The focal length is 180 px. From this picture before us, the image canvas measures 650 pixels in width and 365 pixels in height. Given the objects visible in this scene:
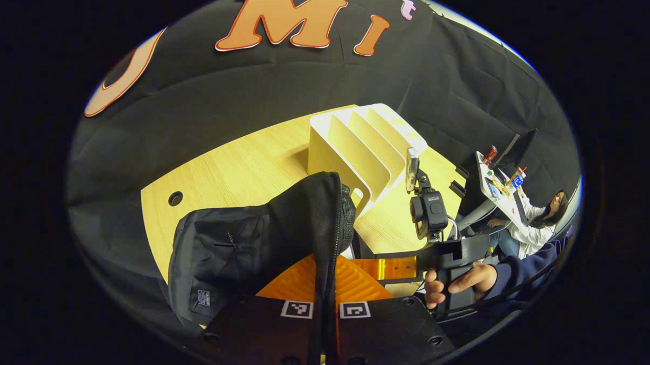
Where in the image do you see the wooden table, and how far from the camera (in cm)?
(237, 164), 50.1 cm

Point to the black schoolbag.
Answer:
[232, 250]

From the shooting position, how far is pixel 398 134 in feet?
1.563

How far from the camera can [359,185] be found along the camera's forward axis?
1.154 feet

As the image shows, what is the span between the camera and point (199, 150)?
0.497 m

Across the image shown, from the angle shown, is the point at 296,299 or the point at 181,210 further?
the point at 181,210

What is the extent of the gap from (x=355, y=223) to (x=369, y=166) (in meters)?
0.168

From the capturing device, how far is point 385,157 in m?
0.469

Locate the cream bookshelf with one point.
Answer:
[361,148]

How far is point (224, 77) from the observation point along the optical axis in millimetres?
343

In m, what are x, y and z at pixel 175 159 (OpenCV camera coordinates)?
(-0.529, -0.103, 0.434)

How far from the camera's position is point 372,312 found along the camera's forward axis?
0.055 m

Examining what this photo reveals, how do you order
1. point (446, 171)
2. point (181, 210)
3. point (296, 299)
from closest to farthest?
point (296, 299)
point (181, 210)
point (446, 171)

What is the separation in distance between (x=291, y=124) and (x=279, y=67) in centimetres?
28.9

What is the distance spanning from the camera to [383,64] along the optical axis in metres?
0.590

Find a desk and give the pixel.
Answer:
(498, 183)

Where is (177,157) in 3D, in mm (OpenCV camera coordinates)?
(-517, -111, 435)

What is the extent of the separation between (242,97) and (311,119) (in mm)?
282

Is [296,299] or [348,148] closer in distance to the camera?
[296,299]

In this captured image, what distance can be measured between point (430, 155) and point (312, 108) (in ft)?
1.981

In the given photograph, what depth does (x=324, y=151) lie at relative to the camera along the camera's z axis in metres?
0.396
